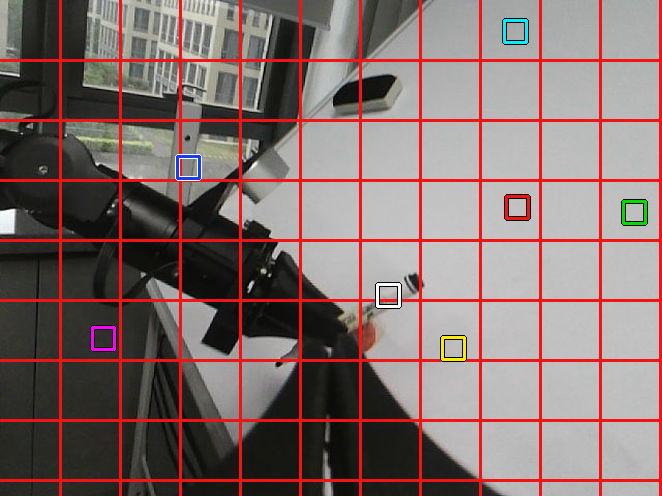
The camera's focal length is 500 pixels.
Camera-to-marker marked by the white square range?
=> 35.2 centimetres.
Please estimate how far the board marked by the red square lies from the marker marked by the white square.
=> 22.0 centimetres.
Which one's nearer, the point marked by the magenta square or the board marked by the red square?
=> The board marked by the red square.
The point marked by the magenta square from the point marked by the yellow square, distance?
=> 81.8 centimetres.
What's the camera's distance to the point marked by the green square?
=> 43.1 centimetres.
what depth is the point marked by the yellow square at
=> 46.1 centimetres.
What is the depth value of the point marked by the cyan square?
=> 66.2 centimetres.
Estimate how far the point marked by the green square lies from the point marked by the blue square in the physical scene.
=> 63.4 centimetres.
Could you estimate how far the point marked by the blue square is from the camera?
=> 82.3 centimetres.
